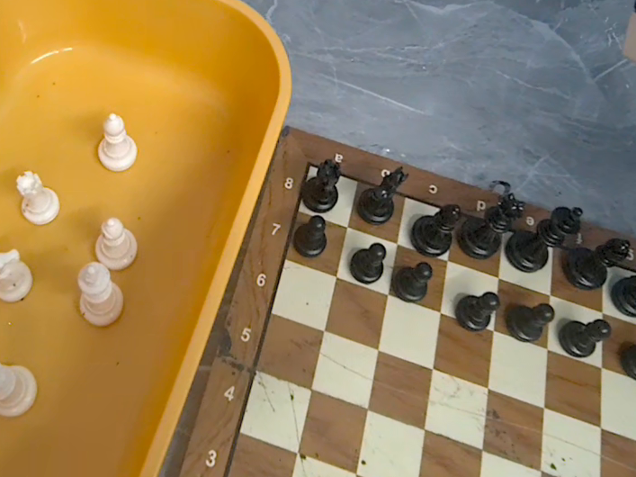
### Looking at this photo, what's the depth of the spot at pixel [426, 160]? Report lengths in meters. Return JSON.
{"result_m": 0.349}

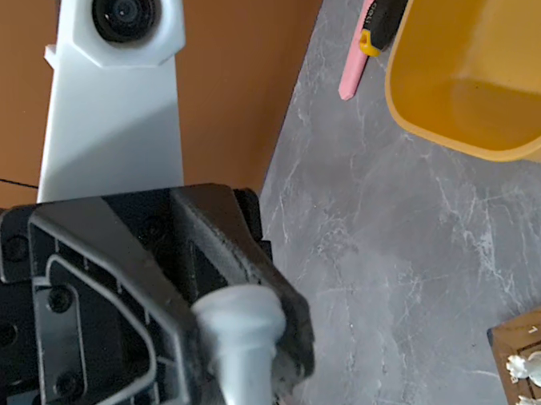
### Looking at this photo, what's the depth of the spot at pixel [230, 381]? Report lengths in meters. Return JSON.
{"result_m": 0.101}

